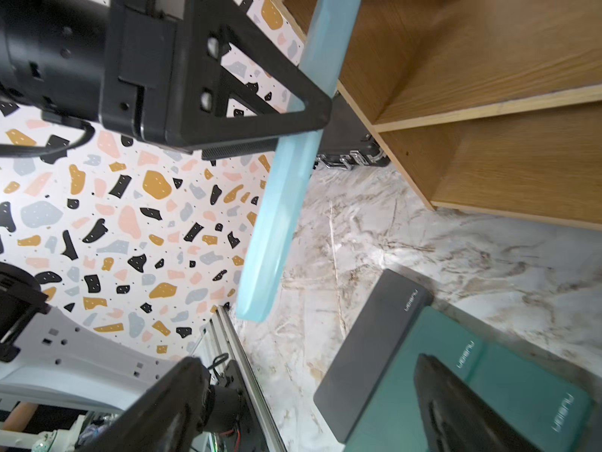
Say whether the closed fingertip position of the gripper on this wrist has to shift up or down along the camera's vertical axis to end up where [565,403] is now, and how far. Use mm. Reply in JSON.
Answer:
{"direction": "down", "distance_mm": 73}

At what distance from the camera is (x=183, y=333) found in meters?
0.724

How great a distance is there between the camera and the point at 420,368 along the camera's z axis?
0.314ft

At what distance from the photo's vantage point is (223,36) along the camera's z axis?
4.25 inches

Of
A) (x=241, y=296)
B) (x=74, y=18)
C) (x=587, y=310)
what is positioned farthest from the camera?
(x=587, y=310)

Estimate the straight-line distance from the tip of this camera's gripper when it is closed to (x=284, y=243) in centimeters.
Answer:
7.4

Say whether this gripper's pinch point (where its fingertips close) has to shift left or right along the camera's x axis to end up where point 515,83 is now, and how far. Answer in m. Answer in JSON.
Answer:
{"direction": "right", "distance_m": 0.149}

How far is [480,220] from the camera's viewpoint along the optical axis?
318 millimetres

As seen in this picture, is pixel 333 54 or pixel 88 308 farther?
pixel 88 308

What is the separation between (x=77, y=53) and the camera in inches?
4.47

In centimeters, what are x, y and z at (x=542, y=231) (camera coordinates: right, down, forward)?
(26.2, 0.6, 26.4)

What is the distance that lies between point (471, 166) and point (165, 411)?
1.321 feet

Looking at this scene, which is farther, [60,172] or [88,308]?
[88,308]

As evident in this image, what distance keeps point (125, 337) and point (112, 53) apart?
2.444 feet

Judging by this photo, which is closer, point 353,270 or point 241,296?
point 241,296

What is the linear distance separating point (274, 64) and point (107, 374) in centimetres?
37.1

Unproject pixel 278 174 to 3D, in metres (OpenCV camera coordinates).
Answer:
(-0.013, -0.028, 0.148)

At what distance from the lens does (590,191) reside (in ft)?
0.764

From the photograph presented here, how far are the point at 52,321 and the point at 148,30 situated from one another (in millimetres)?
326

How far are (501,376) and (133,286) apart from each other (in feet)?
2.402

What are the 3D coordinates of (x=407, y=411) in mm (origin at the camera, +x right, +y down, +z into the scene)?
(108, 175, 253)

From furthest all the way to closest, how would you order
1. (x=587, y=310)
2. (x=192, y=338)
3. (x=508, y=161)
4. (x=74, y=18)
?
(x=192, y=338) > (x=508, y=161) > (x=587, y=310) > (x=74, y=18)

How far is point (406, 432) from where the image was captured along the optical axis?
246 millimetres

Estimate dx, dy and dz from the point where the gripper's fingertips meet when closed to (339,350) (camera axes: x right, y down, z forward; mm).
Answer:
(49, 110, 252)

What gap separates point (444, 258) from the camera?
1.080ft

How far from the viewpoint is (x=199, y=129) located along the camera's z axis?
0.111 m

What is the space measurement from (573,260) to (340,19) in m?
0.296
